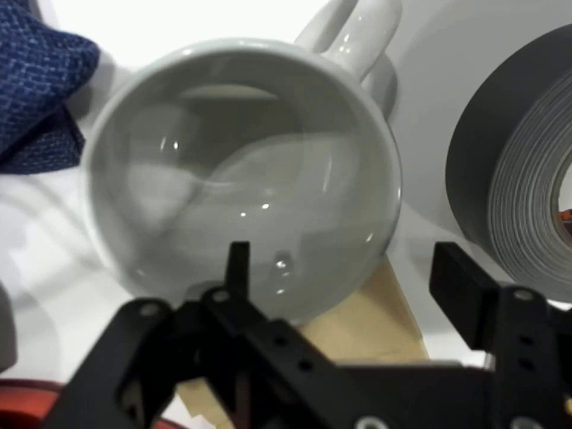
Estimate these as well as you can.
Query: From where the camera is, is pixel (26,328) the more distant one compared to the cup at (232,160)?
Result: Yes
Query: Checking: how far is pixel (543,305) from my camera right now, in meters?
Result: Approximately 0.121 m
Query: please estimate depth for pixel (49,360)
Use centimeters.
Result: Approximately 28.7 cm
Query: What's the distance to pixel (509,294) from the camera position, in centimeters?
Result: Approximately 12.5 cm
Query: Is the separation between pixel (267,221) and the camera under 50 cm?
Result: Yes
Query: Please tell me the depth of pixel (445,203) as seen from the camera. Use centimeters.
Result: Approximately 27.0 cm
